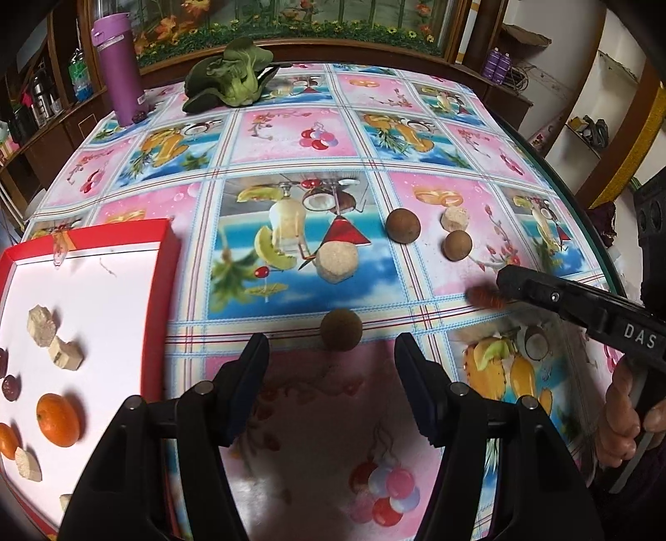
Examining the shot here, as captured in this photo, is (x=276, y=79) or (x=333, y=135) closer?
(x=333, y=135)

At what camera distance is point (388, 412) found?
117 mm

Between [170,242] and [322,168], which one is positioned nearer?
[170,242]

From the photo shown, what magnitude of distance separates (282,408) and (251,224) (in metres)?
0.121

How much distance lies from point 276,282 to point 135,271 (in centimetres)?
10.3

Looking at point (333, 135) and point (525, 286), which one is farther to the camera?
point (333, 135)

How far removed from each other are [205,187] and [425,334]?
199 mm

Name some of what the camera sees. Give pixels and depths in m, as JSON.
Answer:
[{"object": "desk", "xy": [416, 266], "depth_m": 0.165}]

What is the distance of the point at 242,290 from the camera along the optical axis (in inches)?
5.72

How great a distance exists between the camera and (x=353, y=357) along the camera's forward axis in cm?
13.1

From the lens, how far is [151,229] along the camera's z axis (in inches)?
5.32

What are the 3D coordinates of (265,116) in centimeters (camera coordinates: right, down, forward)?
(-7.8, -18.9, 25.8)

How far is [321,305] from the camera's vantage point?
0.145 meters

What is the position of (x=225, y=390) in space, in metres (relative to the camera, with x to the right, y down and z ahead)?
(-0.035, 0.039, 0.074)

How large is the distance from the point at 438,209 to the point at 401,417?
0.530 feet

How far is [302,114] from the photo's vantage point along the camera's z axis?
26.4cm

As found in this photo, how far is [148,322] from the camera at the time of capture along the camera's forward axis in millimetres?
103

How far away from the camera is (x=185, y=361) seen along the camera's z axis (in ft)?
0.391
